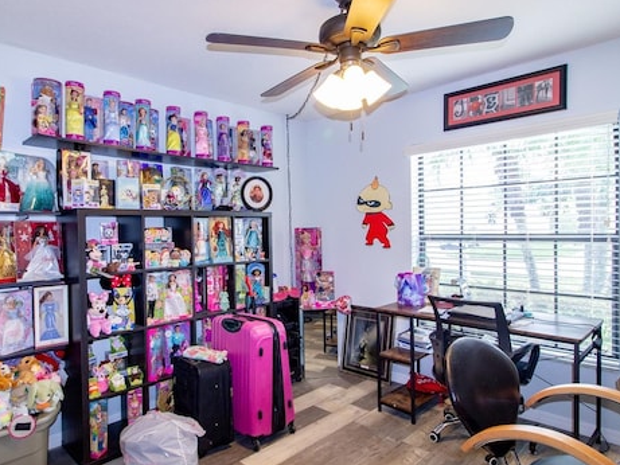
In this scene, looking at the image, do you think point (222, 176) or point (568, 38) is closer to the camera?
point (568, 38)

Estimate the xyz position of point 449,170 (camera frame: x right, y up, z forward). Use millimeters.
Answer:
(1135, 519, 3370)

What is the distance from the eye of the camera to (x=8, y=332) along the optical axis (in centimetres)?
206

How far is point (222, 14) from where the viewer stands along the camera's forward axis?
1982 mm

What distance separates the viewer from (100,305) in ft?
7.66

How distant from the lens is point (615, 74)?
8.52ft

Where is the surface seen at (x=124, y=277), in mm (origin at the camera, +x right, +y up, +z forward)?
(-1226, -297, 2519)

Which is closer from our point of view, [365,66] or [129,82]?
[365,66]

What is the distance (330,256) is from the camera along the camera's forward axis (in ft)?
13.4

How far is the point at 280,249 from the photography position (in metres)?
4.05

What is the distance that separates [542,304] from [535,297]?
6 cm

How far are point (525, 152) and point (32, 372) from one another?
3431 mm

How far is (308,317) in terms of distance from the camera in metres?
5.30

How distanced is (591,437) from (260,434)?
2021mm

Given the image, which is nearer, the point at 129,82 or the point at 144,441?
the point at 144,441

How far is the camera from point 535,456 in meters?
2.51

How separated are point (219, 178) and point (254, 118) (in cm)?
87

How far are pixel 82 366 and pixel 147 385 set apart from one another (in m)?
0.47

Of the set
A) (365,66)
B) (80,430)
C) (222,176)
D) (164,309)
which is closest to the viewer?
(365,66)

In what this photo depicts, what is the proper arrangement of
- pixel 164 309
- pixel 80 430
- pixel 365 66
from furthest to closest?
pixel 164 309 → pixel 80 430 → pixel 365 66

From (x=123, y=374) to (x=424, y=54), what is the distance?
9.30 feet

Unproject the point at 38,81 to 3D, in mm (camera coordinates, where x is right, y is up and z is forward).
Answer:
(-1613, 897, 2175)

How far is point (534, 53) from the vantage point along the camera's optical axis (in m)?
2.73
